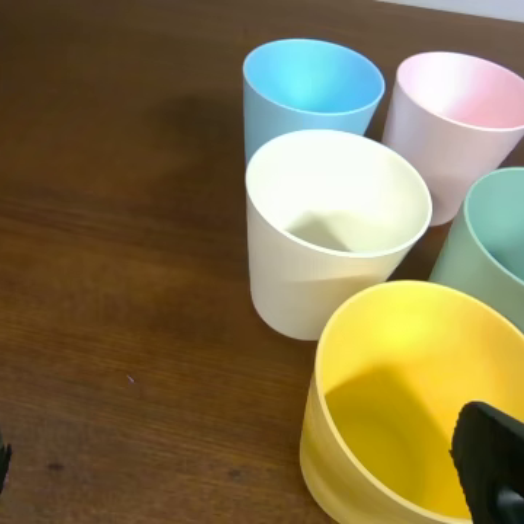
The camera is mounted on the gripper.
If the blue cup @ column 312, row 82 is struck on the side facing toward the pink cup @ column 451, row 147, which way does it get knocked from the camera's view, left or right? -> left
If this photo were flipped vertically, would the yellow cup @ column 422, row 351 appear on the left or right side of the gripper? -> right
If the yellow cup @ column 422, row 351 were perfectly sharp in this shot, would any blur on the blue cup @ column 312, row 82 come from it being behind the focus or in front of the focus? -> behind the focus
Knock the blue cup @ column 312, row 82 into the pink cup @ column 451, row 147: which way does the pink cup @ column 451, row 147 go on camera, left or right? -> right
Starting from the centre of the picture, which direction leads away from the yellow cup @ column 422, row 351, left or right? -> left
Reading the image line by line, starting at the top like a page of text, which of the yellow cup @ column 422, row 351 or the blue cup @ column 312, row 82 comes later? -> the yellow cup
